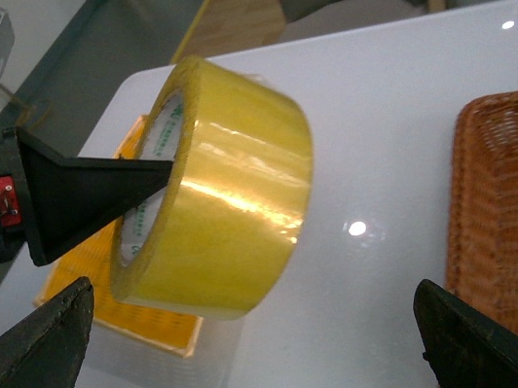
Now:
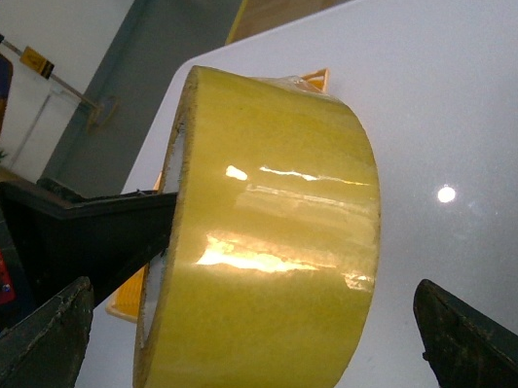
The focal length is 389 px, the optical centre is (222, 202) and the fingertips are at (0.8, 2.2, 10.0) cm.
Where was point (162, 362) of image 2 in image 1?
[161, 256]
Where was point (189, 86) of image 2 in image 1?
[183, 70]
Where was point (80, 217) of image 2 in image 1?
[76, 166]
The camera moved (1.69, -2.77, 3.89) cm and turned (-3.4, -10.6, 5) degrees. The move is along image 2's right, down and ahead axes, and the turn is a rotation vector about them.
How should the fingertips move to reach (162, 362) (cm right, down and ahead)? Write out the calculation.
Match in image 1: (161, 256)
Lens distortion: small
Corrected for the turn = (161, 256) rotated by (3.4, 10.6, -5) degrees = (237, 234)
Disparity in y = 234 − 362 = -128 px
Pixels from centre = 234 − 202 = 32 px
Depth = (focal length × move down − pixels from centre × move ahead) / disparity = (389 × (-2.77) − 32 × 3.89) / (-128) = (-1077.53 − 124.48) / (-128) = -1202.01 / (-128) = 9.4 cm
Right of the camera = (x − centre x) × depth / focal length = (162 − 222) × 9.4 / 389 = -1.4 cm
Down from the camera = (y − centre y) × depth / focal length = (362 − 202) × 9.4 / 389 = 3.9 cm
Offset = (right, down, depth) − fingertips = (-1.4, 3.9, 9.4) − (0.8, 2.2, 10.0) = (-2.2, 1.7, -0.6) cm
Between the fingers? maybe
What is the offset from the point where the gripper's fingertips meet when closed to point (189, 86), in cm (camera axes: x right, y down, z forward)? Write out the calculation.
Match in image 1: (183, 70)
Lens distortion: small
Corrected for the turn = (183, 70) rotated by (3.4, 10.6, -5) degrees = (242, 45)
Disparity in x = 242 − 189 = 53 px
Pixels from centre = 242 − 222 = 20 px
Depth = (focal length × move right − pixels from centre × move ahead) / disparity = (389 × 1.69 − 20 × 3.89) / 53 = (657.41 − 77.8) / 53 = 579.61 / 53 = 10.9 cm
Right of the camera = (x − centre x) × depth / focal length = (189 − 222) × 10.9 / 389 = -0.9 cm
Down from the camera = (y − centre y) × depth / focal length = (86 − 202) × 10.9 / 389 = -3.3 cm
Offset = (right, down, depth) − fingertips = (-0.9, -3.3, 10.9) − (0.8, 2.2, 10.0) = (-1.7, -5.5, 0.9) cm
Between the fingers? no
